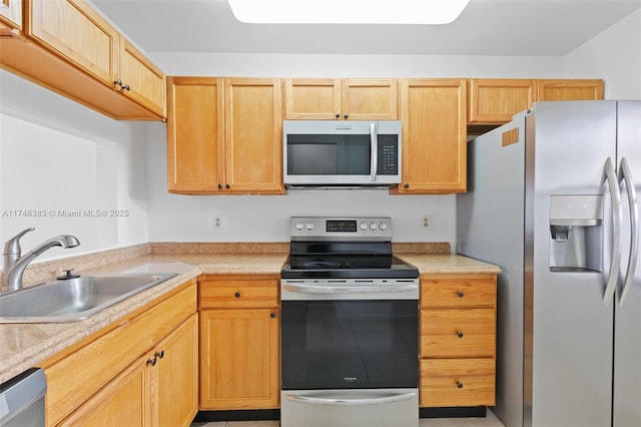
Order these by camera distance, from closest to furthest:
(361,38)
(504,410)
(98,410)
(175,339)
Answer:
(98,410)
(175,339)
(504,410)
(361,38)

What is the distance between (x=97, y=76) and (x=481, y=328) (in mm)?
2315

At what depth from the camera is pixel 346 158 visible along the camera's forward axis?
2.18 m

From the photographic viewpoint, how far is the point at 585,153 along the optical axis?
167 centimetres

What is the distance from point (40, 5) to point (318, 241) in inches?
73.5

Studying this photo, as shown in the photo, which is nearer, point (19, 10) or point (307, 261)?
point (19, 10)

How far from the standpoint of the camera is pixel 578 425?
171 centimetres

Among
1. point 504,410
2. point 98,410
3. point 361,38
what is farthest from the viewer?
point 361,38

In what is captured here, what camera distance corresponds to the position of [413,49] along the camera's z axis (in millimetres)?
2475

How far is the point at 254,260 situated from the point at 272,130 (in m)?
0.84

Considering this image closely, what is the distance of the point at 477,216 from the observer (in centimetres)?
225

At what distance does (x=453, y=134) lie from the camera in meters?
2.27

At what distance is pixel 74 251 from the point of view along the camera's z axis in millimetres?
1825

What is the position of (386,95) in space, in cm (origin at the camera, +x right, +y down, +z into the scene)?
(43, -77, 226)

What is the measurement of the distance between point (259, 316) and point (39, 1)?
163 cm

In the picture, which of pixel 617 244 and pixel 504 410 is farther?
pixel 504 410

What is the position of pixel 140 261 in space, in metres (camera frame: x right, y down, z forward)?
(-1.13, 0.30, 2.17)

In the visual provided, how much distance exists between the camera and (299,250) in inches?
98.7

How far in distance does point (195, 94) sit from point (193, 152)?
375 mm

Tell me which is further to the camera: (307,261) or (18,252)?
(307,261)

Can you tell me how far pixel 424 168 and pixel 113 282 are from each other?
1.89 metres

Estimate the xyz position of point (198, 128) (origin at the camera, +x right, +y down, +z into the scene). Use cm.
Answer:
(-79, -55, 223)

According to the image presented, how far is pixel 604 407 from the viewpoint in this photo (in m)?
1.69
